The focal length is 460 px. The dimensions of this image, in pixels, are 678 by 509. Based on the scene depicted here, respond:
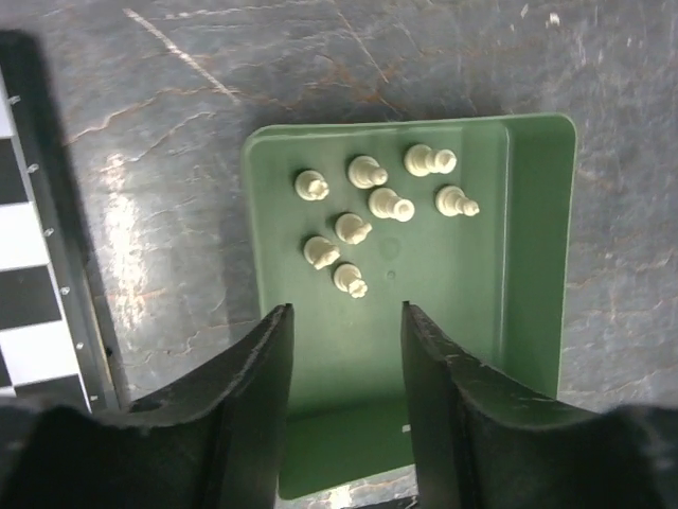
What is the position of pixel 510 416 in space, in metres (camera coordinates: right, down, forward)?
(0.024, 0.022, 0.062)

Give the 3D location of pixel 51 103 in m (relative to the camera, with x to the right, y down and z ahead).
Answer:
(-0.144, -0.076, 0.232)

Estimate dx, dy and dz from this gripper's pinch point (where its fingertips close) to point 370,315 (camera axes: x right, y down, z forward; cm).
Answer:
(1.9, 2.2, 16.0)

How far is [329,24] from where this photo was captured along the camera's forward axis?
25.9 centimetres

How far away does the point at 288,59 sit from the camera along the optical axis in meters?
0.258

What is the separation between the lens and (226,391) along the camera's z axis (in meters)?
0.078

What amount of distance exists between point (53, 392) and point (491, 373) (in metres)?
0.255

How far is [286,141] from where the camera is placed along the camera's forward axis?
267 mm

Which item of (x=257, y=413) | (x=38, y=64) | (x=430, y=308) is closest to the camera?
(x=257, y=413)

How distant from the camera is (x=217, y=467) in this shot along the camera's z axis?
0.199 ft

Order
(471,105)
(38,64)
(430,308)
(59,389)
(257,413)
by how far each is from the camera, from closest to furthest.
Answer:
(257,413) < (38,64) < (59,389) < (471,105) < (430,308)

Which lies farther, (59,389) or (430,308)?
(430,308)

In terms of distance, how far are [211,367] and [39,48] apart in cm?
22.1

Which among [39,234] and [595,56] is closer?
[39,234]

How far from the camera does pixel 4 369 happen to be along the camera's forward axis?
0.244m

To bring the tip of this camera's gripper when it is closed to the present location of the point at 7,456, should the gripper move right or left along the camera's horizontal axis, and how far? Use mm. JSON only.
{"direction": "left", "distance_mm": 25}

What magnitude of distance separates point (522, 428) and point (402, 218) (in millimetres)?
218

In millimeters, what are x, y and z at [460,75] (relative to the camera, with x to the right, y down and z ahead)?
(77, -113, 286)

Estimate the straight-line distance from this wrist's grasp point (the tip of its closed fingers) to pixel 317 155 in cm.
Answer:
14.8

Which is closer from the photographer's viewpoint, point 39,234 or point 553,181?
point 39,234

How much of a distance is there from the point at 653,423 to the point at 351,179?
0.829 ft

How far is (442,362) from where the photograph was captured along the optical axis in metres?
0.093

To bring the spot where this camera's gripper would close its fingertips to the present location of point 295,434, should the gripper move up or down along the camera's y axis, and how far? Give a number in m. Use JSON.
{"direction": "down", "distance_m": 0.098}

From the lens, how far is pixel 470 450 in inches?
2.36

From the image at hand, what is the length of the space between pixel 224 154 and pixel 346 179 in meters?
0.074

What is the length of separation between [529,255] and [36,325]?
0.294 metres

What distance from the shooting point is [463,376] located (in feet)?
0.278
